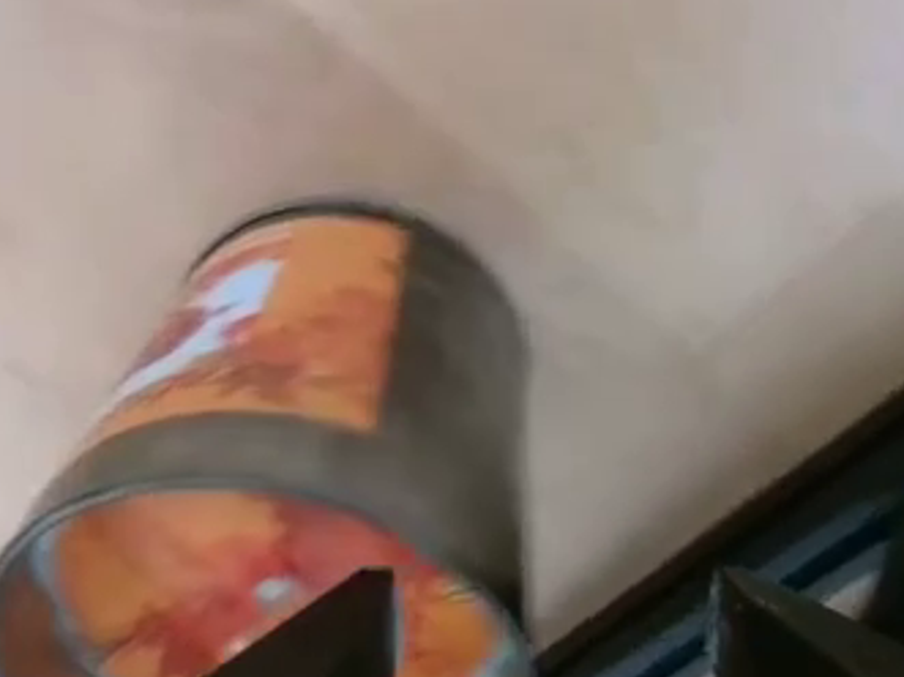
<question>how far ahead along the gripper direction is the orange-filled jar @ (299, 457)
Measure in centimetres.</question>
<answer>1.3 centimeters</answer>
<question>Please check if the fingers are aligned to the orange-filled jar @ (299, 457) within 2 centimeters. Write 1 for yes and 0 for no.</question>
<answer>0</answer>
